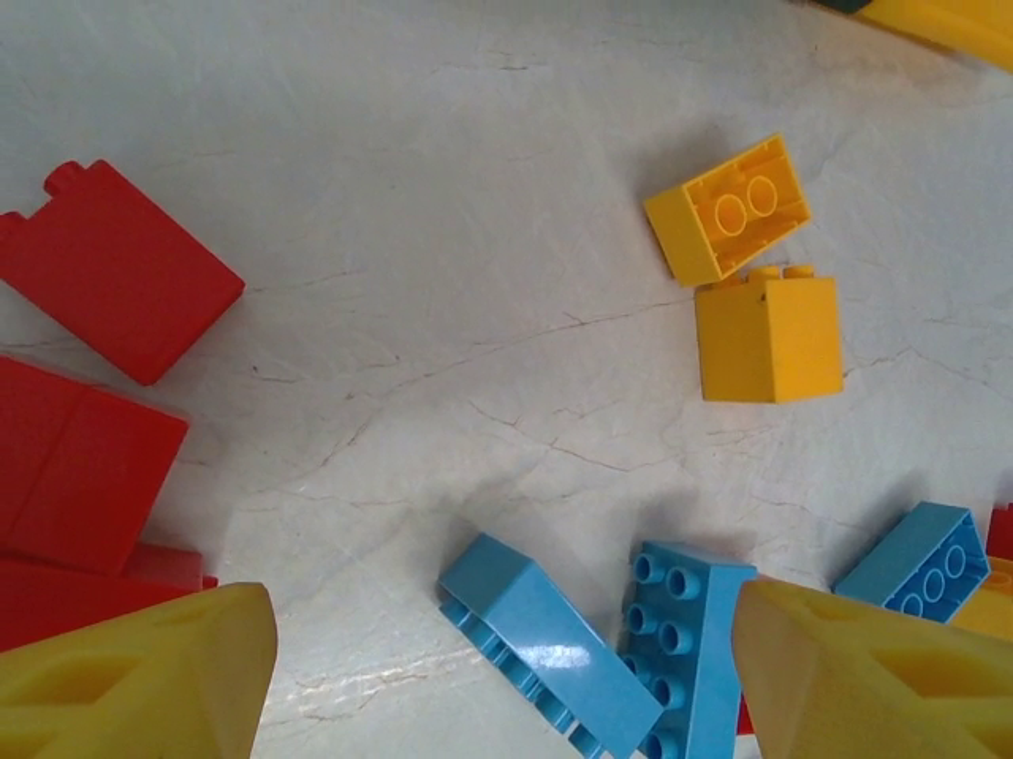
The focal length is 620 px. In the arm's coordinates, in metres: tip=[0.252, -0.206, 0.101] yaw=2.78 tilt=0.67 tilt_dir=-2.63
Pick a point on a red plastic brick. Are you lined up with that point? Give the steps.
Red plastic brick: at (48, 601)
Where the gripper would land if it went straight down: (358, 525)
Offset right in the picture: about -0.066 m
Offset up in the picture: about -0.005 m
Picture right, in the arm's axes = (cos(yaw), sin(yaw)) = (cos(2.78), sin(2.78)) = (-0.935, 0.354)
Picture up, in the arm's axes = (-sin(yaw), cos(yaw)) = (-0.354, -0.935)
Move = offset right * picture right + offset up * picture up = -0.066 * (-0.935, 0.354) + (-0.005) * (-0.354, -0.935) = (0.063, -0.019) m
Goal = tip + move = (0.252, -0.206) + (0.063, -0.019) = (0.315, -0.225) m
Length of the move = sqrt(0.063^2 + (-0.019)^2) = 0.066 m
Lined up (within 0.02 m)? 0.066 >= 0.02, so no
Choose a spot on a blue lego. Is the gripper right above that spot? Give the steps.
Blue lego: at (504, 601)
Where the gripper would land if it went straight down: (358, 525)
Offset right in the picture: about 0.028 m
Offset up in the picture: about -0.016 m
Picture right, in the arm's axes = (cos(yaw), sin(yaw)) = (cos(2.78), sin(2.78)) = (-0.935, 0.354)
Picture up, in the arm's axes = (-sin(yaw), cos(yaw)) = (-0.354, -0.935)
Move = offset right * picture right + offset up * picture up = 0.028 * (-0.935, 0.354) + (-0.016) * (-0.354, -0.935) = (-0.021, 0.025) m
Goal = tip + move = (0.252, -0.206) + (-0.021, 0.025) = (0.231, -0.181) m
Length of the move = sqrt((-0.021)^2 + 0.025^2) = 0.033 m
Lined up (within 0.02 m)? 0.033 >= 0.02, so no
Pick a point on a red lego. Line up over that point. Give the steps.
Red lego: at (100, 260)
Where the gripper would land if it went straight down: (358, 525)
Offset right in the picture: about -0.059 m
Offset up in the picture: about 0.063 m
Picture right, in the arm's axes = (cos(yaw), sin(yaw)) = (cos(2.78), sin(2.78)) = (-0.935, 0.354)
Picture up, in the arm's axes = (-sin(yaw), cos(yaw)) = (-0.354, -0.935)
Move = offset right * picture right + offset up * picture up = -0.059 * (-0.935, 0.354) + 0.063 * (-0.354, -0.935) = (0.033, -0.080) m
Goal = tip + move = (0.252, -0.206) + (0.033, -0.080) = (0.285, -0.286) m
Length of the move = sqrt(0.033^2 + (-0.080)^2) = 0.087 m
Lined up before moving (within 0.02 m)? 0.087 >= 0.02, so no
